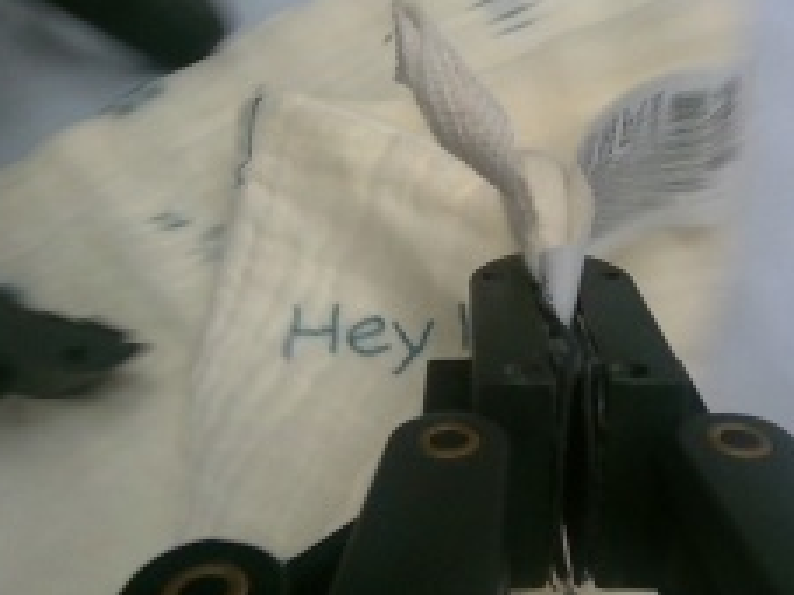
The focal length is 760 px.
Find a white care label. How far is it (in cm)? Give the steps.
Position in the image: (655, 152)
Edge pixels: (644, 88), (684, 211)
Size in the image = sqrt((684 - 644)**2 + (211 - 88)**2) = 129 px
Real size ~ 2.6 cm
Distance = focal length * real size / size in the image = 760 * 2.6 / 129 = 15.3 cm
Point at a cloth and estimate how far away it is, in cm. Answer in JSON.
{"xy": [250, 218], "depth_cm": 15.6}
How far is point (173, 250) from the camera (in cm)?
16.2
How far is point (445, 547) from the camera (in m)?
0.06
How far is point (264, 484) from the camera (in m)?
0.11
